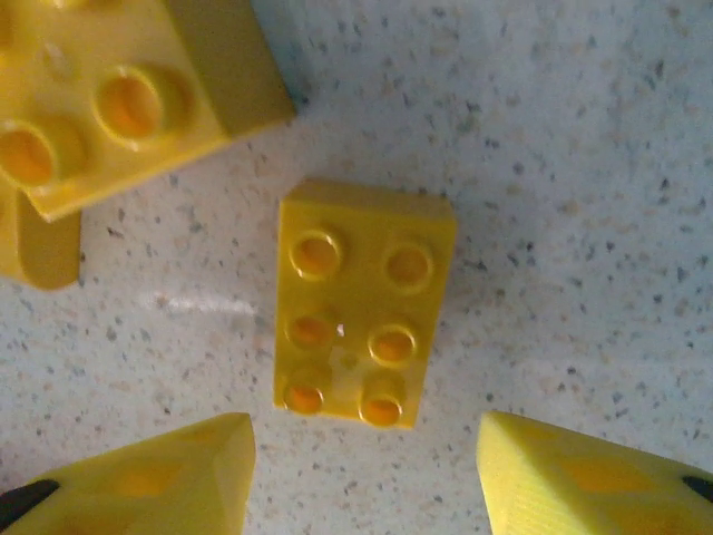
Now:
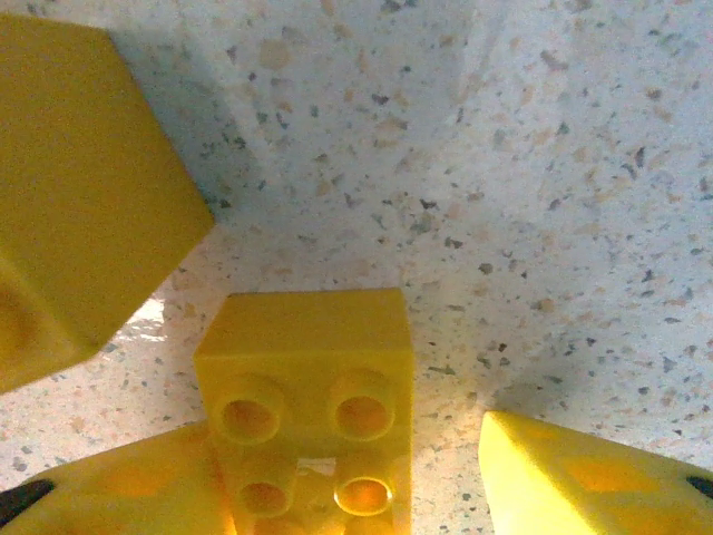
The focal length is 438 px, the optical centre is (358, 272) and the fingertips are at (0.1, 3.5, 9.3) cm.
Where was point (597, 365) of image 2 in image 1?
[616, 270]
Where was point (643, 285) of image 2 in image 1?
[660, 193]
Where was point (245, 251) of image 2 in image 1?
[317, 144]
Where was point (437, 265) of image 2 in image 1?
[476, 164]
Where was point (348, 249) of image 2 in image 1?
[402, 145]
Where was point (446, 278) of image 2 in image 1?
[483, 176]
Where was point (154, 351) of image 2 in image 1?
[232, 233]
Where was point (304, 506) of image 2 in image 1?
[337, 361]
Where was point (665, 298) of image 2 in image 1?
[680, 206]
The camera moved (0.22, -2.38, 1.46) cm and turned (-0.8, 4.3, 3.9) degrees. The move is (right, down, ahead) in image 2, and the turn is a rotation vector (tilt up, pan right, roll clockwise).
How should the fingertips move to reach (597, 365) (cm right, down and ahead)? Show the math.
Same point in image 1: (616, 270)
Lens distortion: small
Corrected for the turn = (616, 270) rotated by (0.8, -4.3, -3.9) degrees = (573, 248)
Parallax in y = 248 − 365 = -117 px
Pixels from centre = 248 − 272 = -24 px
Depth = (focal length × move down − pixels from centre × move ahead) / parallax = (438 × (-2.38) − (-24) × 1.46) / (-117) = (-1042.44 − (-35.04)) / (-117) = -1007.4 / (-117) = 8.6 cm
Right of the camera = (x − centre x) × depth / focal length = (597 − 358) × 8.6 / 438 = 4.7 cm
Down from the camera = (y − centre y) × depth / focal length = (365 − 272) × 8.6 / 438 = 1.8 cm
From the fingertips = (right, down, depth) − fingertips = (4.7, 1.8, 8.6) − (0.1, 3.5, 9.3) = (4.6, -1.7, -0.7) cm
Between the fingers? maybe
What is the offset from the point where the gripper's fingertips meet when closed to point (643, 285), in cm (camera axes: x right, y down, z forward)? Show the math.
Same point in image 1: (660, 193)
Lens distortion: small
Corrected for the turn = (660, 193) rotated by (0.8, -4.3, -3.9) degrees = (609, 172)
Parallax in y = 172 − 285 = -113 px
Pixels from centre = 172 − 272 = -100 px
Depth = (focal length × move down − pixels from centre × move ahead) / parallax = (438 × (-2.38) − (-100) × 1.46) / (-113) = (-1042.44 − (-146)) / (-113) = -896.44 / (-113) = 7.9 cm
Right of the camera = (x − centre x) × depth / focal length = (643 − 358) × 7.9 / 438 = 5.1 cm
Down from the camera = (y − centre y) × depth / focal length = (285 − 272) × 7.9 / 438 = 0.2 cm
From the fingertips = (right, down, depth) − fingertips = (5.1, 0.2, 7.9) − (0.1, 3.5, 9.3) = (5.0, -3.3, -1.4) cm
Between the fingers? no
